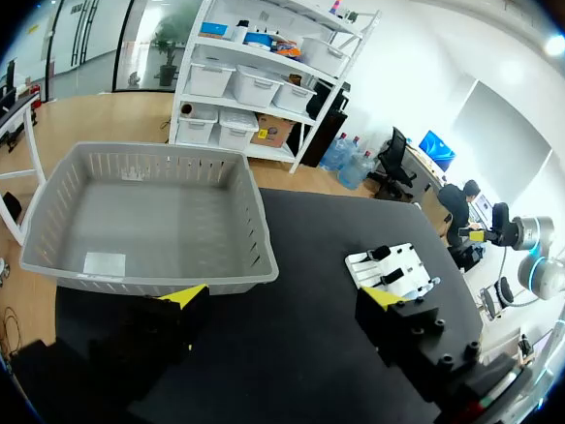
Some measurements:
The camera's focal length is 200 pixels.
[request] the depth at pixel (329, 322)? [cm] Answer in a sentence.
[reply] From where the picture was taken, pixel (329, 322) is about 28.5 cm away.
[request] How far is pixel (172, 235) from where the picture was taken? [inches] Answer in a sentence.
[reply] The camera sees pixel (172, 235) at a depth of 11.2 in.
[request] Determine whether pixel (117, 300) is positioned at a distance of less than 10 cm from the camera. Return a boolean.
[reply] false
